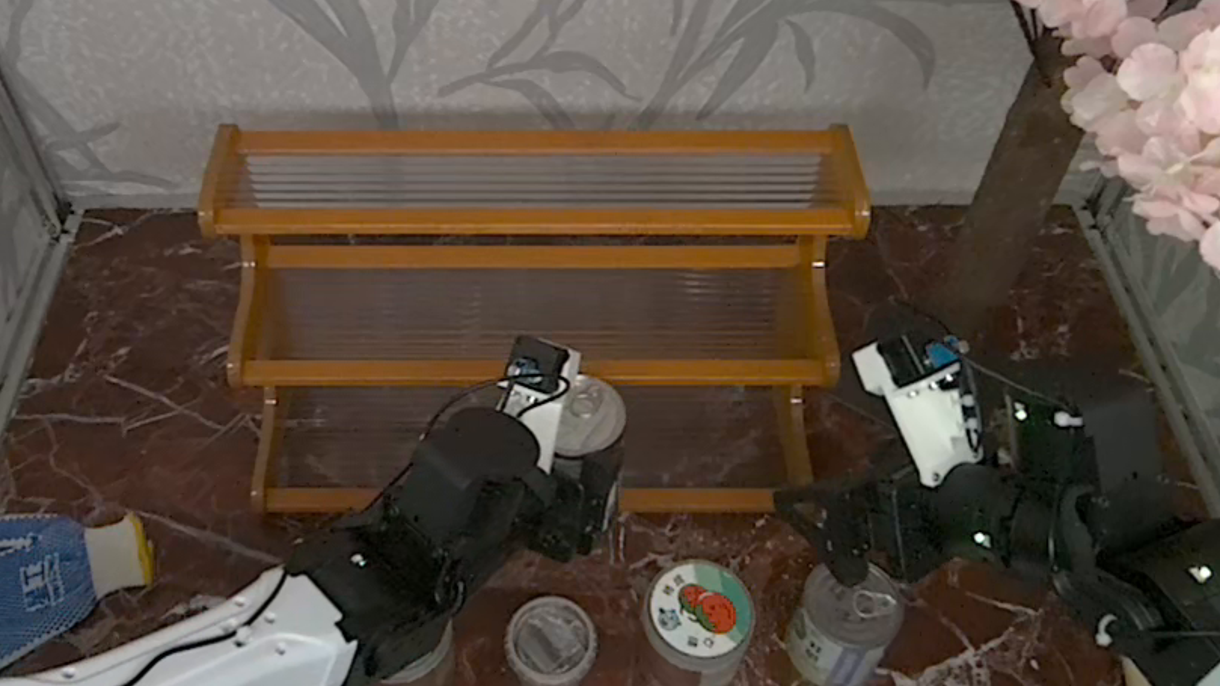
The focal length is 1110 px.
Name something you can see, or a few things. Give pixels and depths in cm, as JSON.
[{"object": "brown tree trunk", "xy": [996, 248], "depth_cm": 91.5}]
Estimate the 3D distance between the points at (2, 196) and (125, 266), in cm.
15.7
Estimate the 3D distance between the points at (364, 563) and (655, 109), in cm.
70.4
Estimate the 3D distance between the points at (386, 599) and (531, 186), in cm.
68.7
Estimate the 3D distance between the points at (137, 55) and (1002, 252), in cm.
84.0
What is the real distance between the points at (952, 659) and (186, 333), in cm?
77.3
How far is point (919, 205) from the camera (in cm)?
122.8
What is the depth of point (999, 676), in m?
0.898
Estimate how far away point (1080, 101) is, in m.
0.546
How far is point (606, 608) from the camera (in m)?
0.933
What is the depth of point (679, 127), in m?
1.207
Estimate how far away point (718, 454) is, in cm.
102.8
